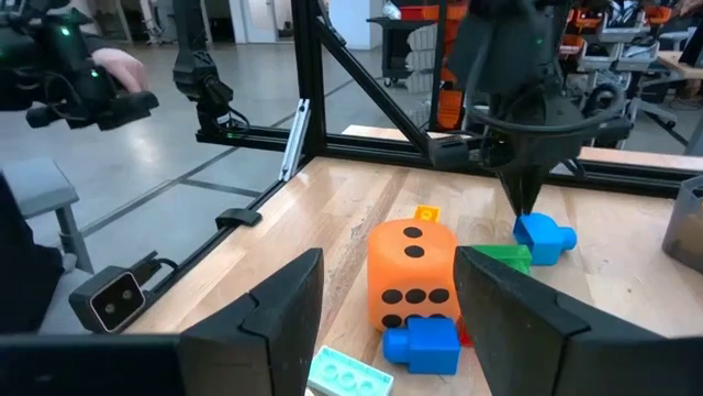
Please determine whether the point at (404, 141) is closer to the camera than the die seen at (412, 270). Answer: No.
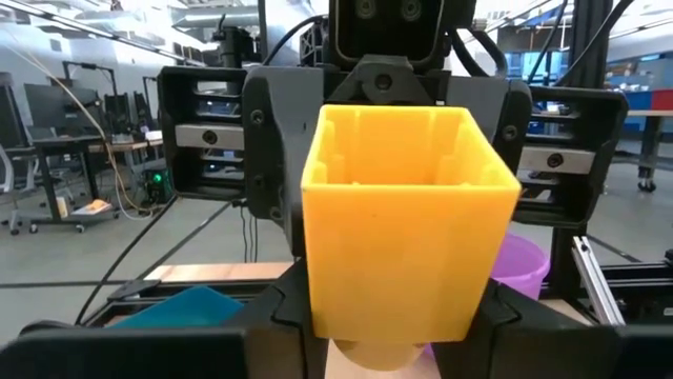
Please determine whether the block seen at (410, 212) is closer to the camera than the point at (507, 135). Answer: Yes.
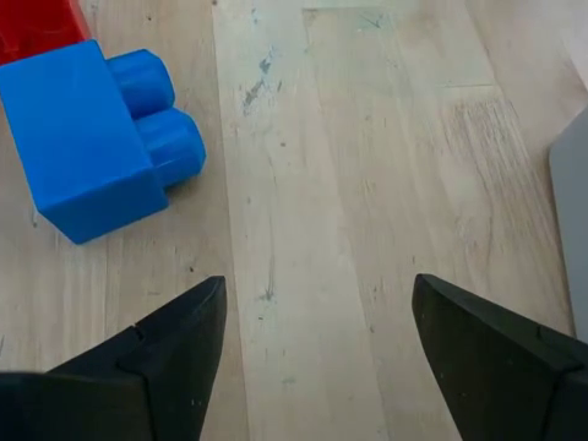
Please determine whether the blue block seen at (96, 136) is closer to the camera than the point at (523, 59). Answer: Yes.
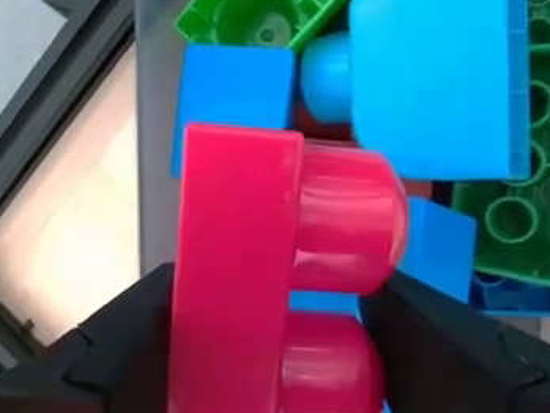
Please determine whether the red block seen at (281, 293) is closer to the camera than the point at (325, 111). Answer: Yes.
